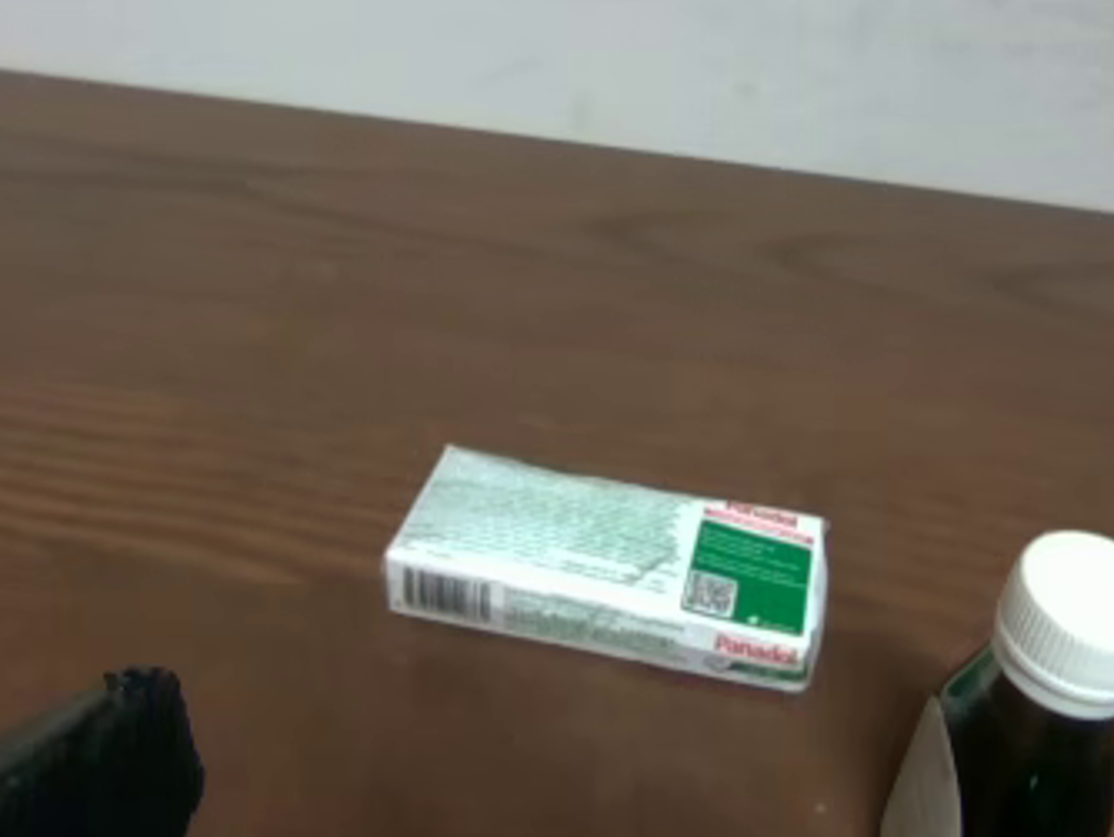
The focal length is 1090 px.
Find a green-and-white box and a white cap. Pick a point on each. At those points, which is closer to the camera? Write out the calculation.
Green-and-white box: pixel (618, 568), depth ≈ 30.4 cm
White cap: pixel (1085, 628), depth ≈ 19.2 cm
Comparison: 19.2 < 30.4
Answer: white cap
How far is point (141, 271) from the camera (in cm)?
45.7
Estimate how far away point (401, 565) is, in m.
0.30
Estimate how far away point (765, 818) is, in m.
0.27
